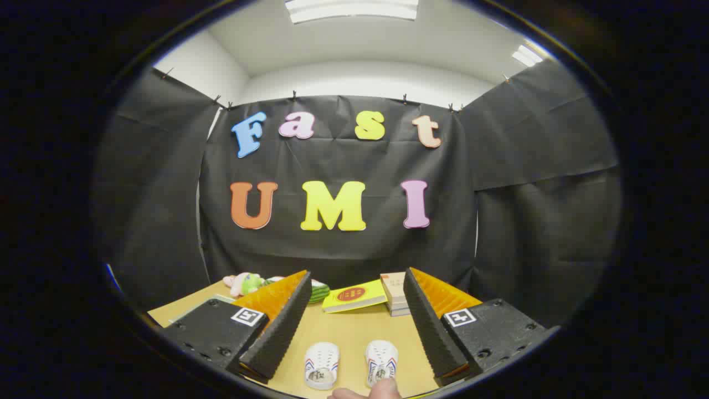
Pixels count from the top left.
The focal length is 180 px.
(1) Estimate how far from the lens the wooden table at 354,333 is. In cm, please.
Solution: 45.8 centimetres
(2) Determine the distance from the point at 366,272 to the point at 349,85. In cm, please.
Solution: 144.8 centimetres
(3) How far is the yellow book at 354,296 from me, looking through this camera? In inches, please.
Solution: 26.0 inches
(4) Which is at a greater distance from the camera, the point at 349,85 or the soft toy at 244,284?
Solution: The point at 349,85
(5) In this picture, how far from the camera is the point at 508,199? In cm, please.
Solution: 72.5 centimetres
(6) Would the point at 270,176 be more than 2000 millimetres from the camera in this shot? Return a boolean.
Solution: False
